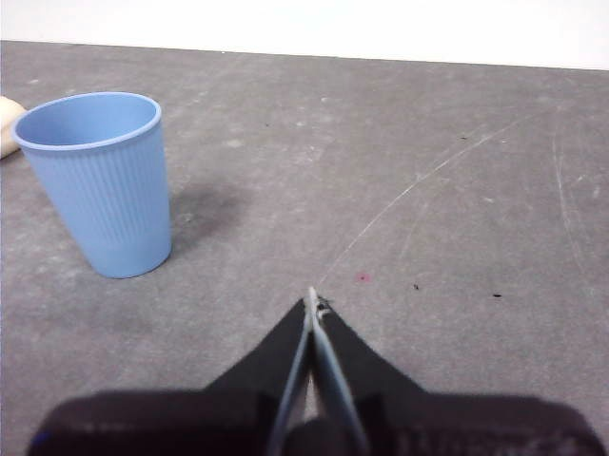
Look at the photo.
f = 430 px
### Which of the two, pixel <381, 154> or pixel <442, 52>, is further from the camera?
Pixel <442, 52>

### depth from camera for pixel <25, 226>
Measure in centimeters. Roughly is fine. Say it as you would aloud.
Thirty-five centimetres

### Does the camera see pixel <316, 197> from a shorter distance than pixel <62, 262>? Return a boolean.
False

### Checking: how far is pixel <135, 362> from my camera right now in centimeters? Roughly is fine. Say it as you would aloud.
Twenty-five centimetres

